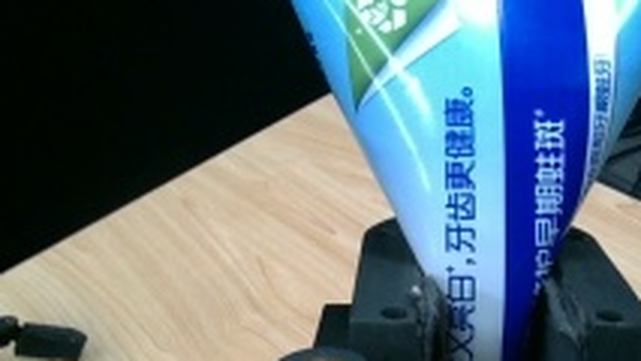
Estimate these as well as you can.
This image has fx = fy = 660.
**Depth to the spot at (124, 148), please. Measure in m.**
Roughly 0.847 m.

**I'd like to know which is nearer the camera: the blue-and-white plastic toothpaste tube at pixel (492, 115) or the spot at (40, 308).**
The blue-and-white plastic toothpaste tube at pixel (492, 115) is nearer the lens.

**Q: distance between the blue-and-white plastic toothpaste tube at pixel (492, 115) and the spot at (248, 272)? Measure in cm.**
I'd say 44.1 cm.

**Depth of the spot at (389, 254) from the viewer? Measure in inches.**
About 3.6 in.

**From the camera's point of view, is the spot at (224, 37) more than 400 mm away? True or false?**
true

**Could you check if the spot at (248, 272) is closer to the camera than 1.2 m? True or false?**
true

